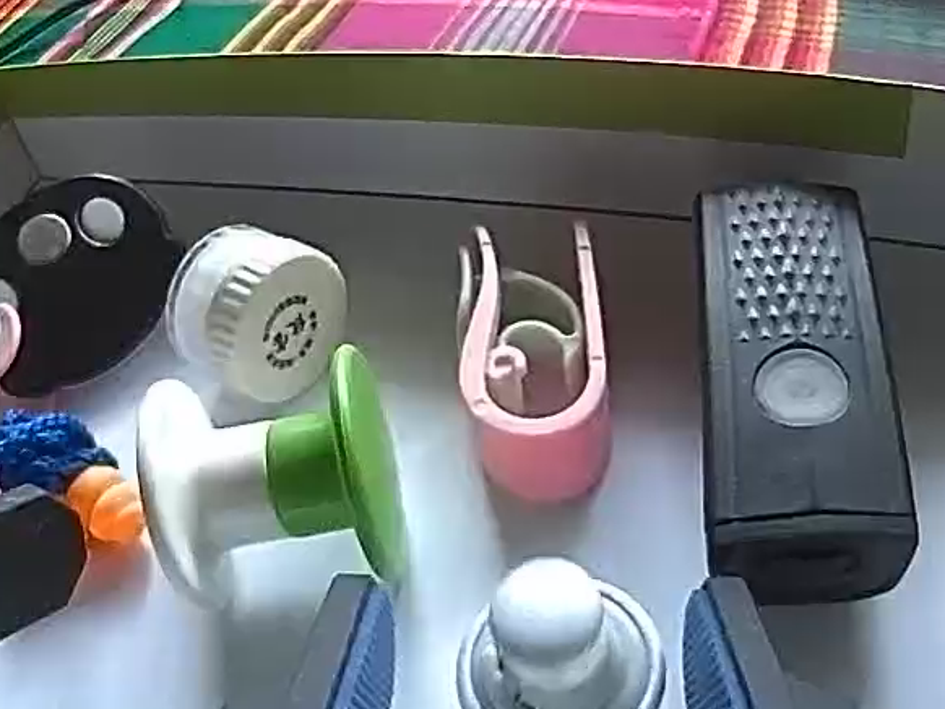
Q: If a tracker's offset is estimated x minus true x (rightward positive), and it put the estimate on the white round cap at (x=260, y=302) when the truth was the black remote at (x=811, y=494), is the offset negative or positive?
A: Negative.
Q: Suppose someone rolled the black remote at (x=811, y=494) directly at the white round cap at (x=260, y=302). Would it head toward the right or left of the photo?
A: Left.
